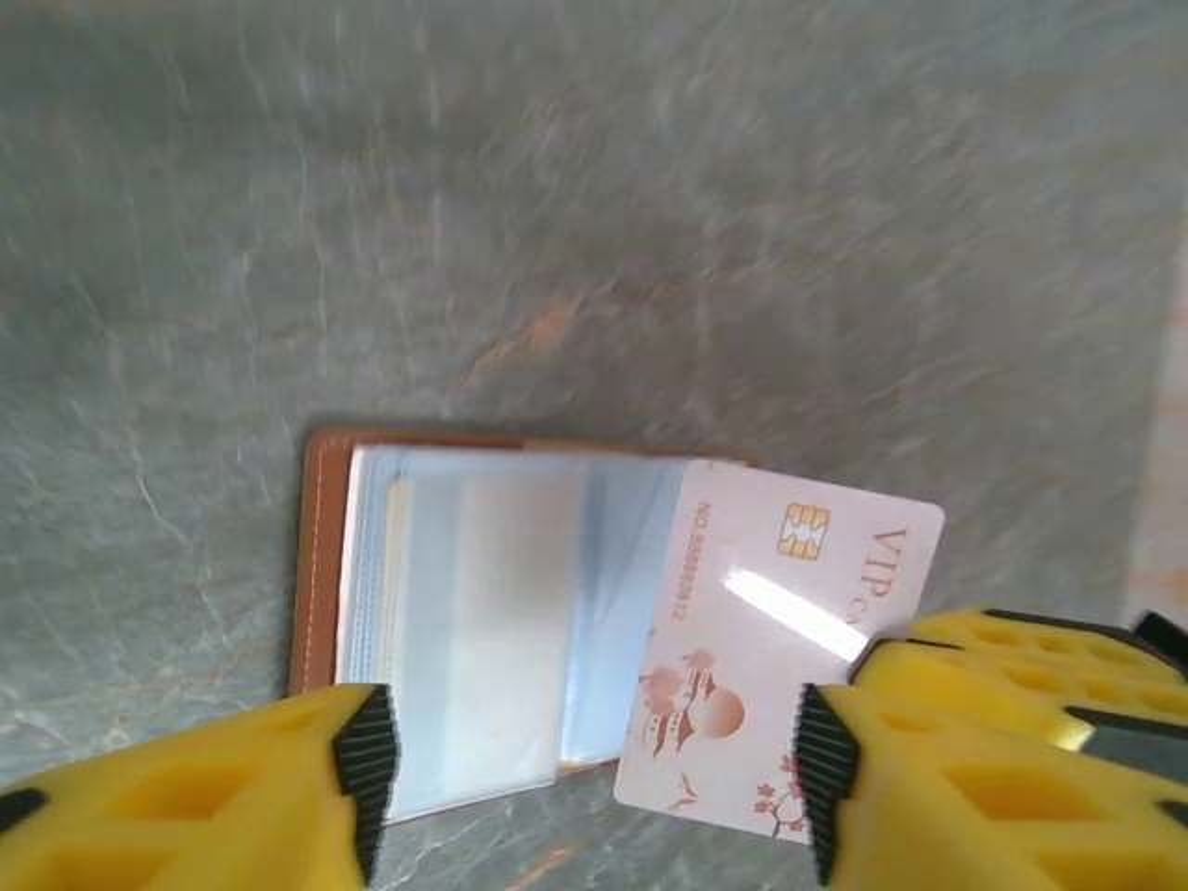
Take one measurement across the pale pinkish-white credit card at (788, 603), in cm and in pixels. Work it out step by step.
Physical size ≈ 8.1 cm
Opposite edges: (739, 828), (816, 482)
Apparent size = √((816 - 739)² + (828 - 482)²) = 354 px
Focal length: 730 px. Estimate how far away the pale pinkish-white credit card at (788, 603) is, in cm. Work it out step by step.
Distance = focal length · physical size / apparent size = 730 · 8.1 / 354 = 16.7 cm
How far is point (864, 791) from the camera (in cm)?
7.9
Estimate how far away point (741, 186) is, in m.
0.25
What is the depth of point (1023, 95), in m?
0.36
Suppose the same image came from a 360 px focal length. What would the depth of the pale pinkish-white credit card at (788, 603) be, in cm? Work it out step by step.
Distance = focal length · physical size / apparent size = 360 · 8.1 / 354 = 8.2 cm
